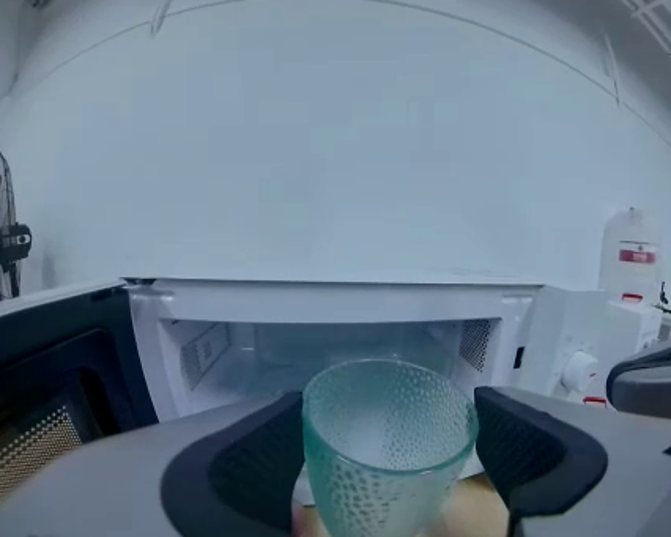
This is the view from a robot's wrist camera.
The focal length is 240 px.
- pixel (200, 378) distance from pixel (545, 285) (m): 0.382
- pixel (377, 309) depth (from camera) (m): 0.160
- line length pixel (377, 309) to pixel (318, 318) (m): 0.040
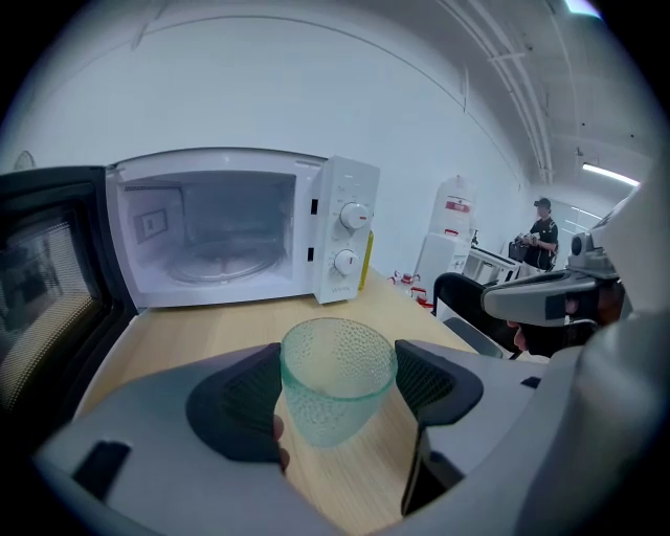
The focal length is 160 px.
- pixel (339, 326) distance from pixel (449, 332) (m): 0.279
- pixel (470, 208) depth (from camera) (m): 0.946
- line length pixel (330, 144) to pixel (197, 293) (m): 0.882
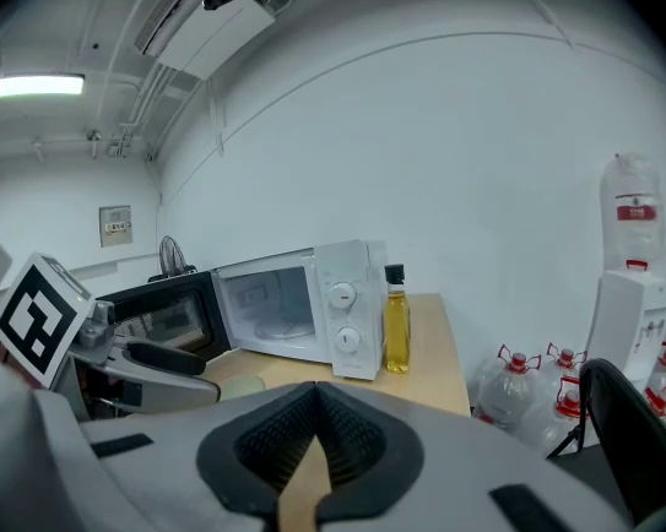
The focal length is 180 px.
- pixel (433, 223) distance from pixel (220, 357) (m): 0.959
- pixel (220, 357) depth (from camera) (m): 0.436
- line length pixel (225, 375) to pixel (168, 171) (m): 2.760
